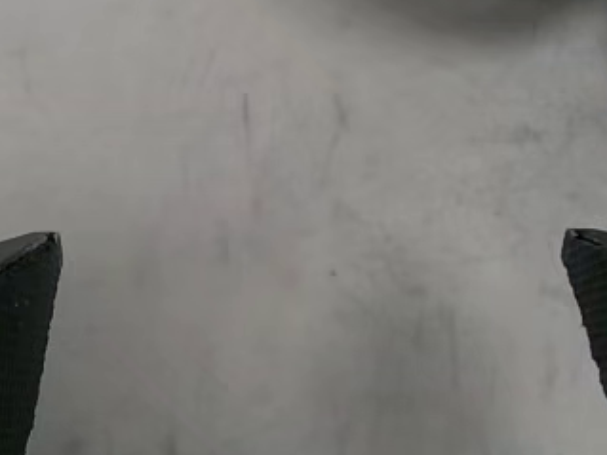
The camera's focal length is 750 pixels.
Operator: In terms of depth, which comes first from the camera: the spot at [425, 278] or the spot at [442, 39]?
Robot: The spot at [425, 278] is in front.
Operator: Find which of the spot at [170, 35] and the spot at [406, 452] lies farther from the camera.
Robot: Probably the spot at [170, 35].
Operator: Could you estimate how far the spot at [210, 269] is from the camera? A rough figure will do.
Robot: 149 millimetres.
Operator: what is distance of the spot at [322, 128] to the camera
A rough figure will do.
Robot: The depth is 165 millimetres.
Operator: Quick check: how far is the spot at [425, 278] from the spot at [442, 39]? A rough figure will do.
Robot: Straight line: 63 millimetres.
